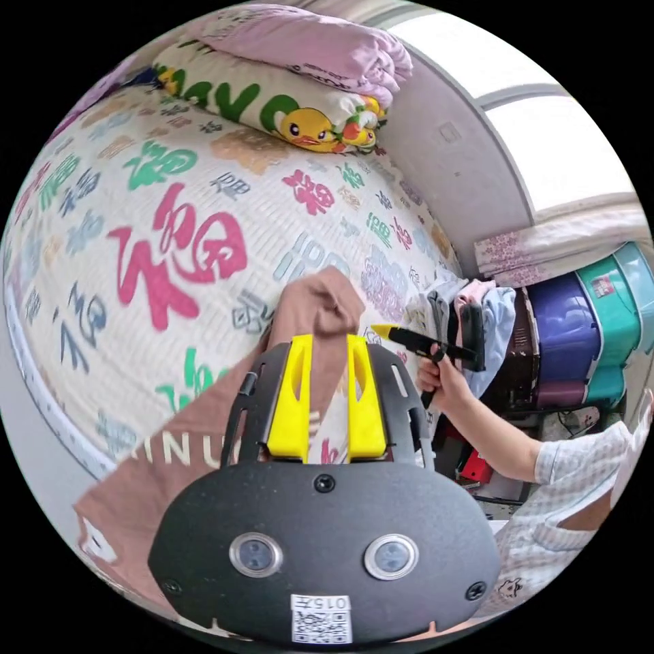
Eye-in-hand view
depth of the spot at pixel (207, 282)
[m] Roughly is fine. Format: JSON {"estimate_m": 0.18}
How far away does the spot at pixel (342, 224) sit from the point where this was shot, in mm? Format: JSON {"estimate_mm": 333}
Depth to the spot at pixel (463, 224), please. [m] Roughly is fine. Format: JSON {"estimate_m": 0.66}
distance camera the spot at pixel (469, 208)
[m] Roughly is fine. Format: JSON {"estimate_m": 0.59}
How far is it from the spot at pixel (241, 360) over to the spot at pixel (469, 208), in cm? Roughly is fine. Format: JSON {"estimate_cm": 98}
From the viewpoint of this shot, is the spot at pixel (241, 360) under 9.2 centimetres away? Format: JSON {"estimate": false}
